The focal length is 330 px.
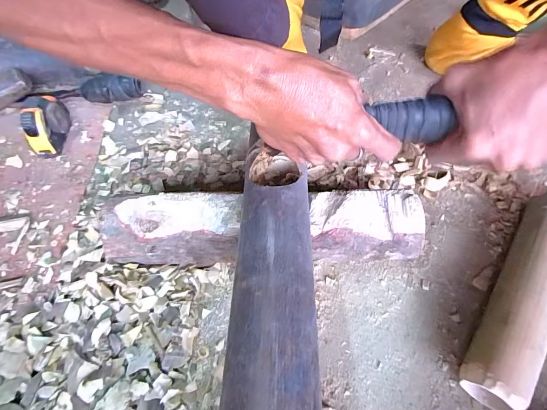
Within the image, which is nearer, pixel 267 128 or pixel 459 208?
pixel 267 128

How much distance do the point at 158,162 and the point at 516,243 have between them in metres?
0.41

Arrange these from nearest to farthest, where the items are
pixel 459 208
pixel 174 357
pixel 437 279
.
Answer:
pixel 174 357 < pixel 437 279 < pixel 459 208

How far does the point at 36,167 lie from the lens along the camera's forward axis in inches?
17.08

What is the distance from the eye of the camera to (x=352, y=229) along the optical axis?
1.022 ft

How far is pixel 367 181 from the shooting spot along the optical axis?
0.40 meters

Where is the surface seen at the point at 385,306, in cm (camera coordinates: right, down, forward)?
(11.3, 10.2, 33.0)

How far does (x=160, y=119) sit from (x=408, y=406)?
450 mm

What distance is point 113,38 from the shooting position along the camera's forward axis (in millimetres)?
217

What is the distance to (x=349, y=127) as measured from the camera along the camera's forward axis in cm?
23.0

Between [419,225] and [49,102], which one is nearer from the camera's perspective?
[419,225]

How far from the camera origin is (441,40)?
1.536ft

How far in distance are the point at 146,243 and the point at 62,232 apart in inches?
5.57

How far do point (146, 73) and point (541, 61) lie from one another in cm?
25.5

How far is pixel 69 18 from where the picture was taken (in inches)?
8.34

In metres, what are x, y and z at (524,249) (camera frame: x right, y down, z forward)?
(0.239, 0.042, 0.313)

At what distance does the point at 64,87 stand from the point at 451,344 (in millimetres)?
630

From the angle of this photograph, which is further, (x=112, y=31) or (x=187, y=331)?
(x=187, y=331)

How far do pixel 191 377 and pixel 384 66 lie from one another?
0.50 m

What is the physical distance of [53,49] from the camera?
220mm

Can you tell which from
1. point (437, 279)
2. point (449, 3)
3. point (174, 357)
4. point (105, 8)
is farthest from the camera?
point (449, 3)

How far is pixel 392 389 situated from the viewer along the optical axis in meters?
0.29

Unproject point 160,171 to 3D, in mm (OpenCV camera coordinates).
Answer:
(-144, -42, 424)
